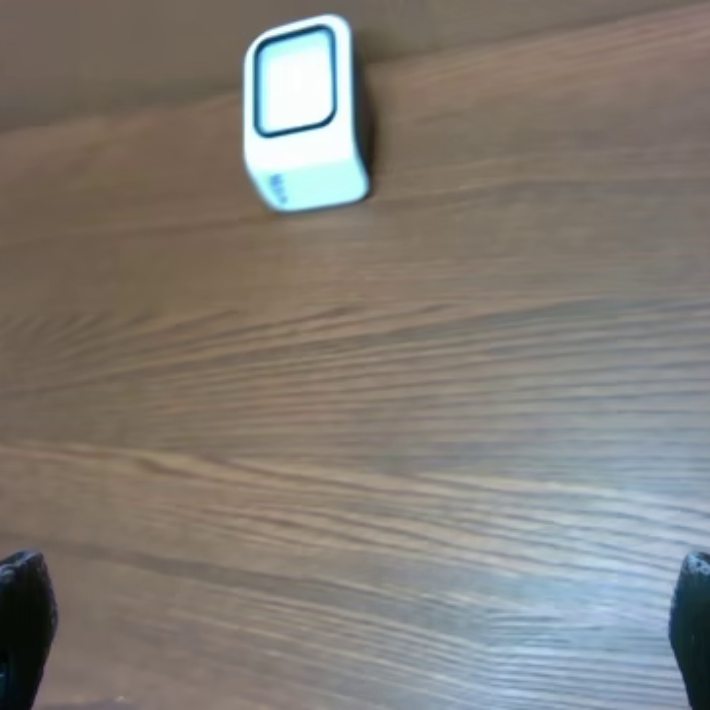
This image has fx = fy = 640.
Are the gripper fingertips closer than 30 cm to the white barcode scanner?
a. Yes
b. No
b.
